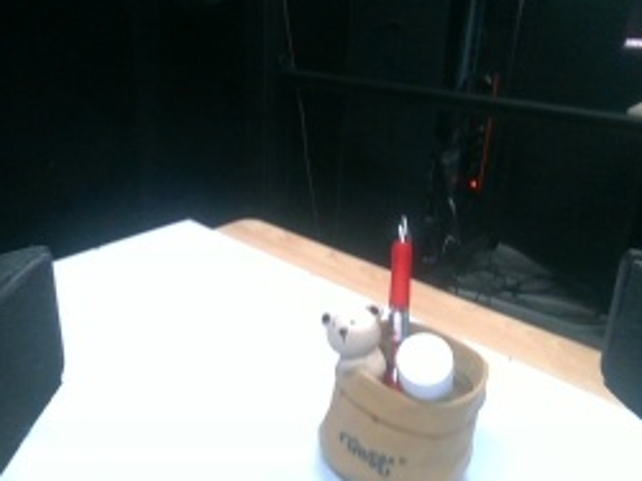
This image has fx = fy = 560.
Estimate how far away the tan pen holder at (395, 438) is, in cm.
28.0
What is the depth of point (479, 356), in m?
0.29
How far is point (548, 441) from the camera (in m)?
0.35
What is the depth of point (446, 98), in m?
1.19
